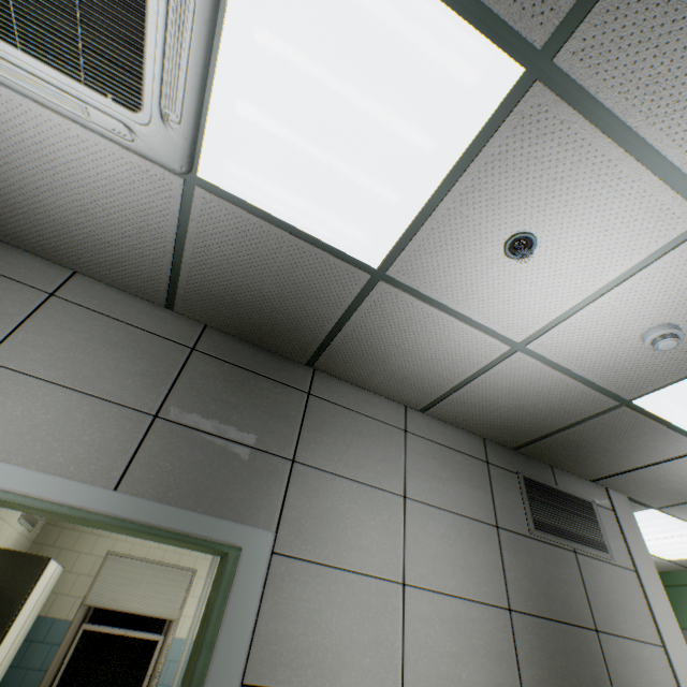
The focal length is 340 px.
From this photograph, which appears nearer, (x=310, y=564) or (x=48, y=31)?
(x=48, y=31)

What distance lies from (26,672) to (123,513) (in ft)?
17.0

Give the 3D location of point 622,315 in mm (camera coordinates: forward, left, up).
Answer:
(1828, -1482, 151)

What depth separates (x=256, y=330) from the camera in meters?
2.29

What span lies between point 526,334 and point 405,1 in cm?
164

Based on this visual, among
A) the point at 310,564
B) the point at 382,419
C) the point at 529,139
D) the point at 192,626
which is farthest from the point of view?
the point at 192,626

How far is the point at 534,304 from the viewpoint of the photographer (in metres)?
1.85

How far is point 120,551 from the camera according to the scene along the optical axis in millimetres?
5277

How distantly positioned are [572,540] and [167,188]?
375cm

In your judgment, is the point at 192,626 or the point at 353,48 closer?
the point at 353,48

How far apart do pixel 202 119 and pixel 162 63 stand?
21cm

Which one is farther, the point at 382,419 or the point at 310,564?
the point at 382,419

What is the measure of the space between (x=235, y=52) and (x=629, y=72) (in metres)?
1.32

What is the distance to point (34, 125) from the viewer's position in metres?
1.48

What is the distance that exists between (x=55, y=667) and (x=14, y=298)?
5.36 meters

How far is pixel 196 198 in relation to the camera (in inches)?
64.5

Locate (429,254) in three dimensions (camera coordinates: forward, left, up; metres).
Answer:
(1.71, -0.43, 0.44)

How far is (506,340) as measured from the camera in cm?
209

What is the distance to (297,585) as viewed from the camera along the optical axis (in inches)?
68.6

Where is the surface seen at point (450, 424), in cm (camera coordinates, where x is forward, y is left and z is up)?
(289, -90, -68)

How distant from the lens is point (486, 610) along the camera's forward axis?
7.00 feet

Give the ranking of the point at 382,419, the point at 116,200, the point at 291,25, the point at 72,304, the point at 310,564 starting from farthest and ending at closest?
the point at 382,419 > the point at 72,304 > the point at 310,564 > the point at 116,200 > the point at 291,25

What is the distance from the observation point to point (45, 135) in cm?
151
